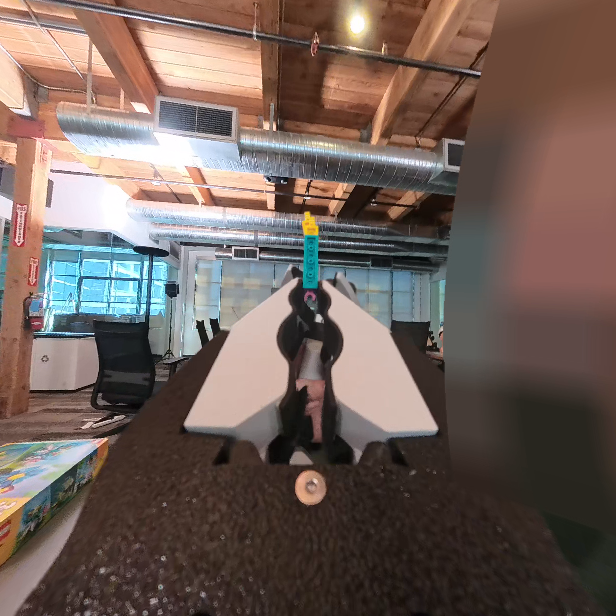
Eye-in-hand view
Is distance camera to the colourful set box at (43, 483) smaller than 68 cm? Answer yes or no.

Yes

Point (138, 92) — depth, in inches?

The camera is 92.7 in from point (138, 92).

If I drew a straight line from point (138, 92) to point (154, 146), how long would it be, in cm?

roughly 49.0 cm

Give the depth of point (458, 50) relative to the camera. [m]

Roughly 2.253 m from the viewpoint.

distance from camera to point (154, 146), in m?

Looks like 2.393 m.

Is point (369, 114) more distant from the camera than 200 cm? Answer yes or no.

Yes

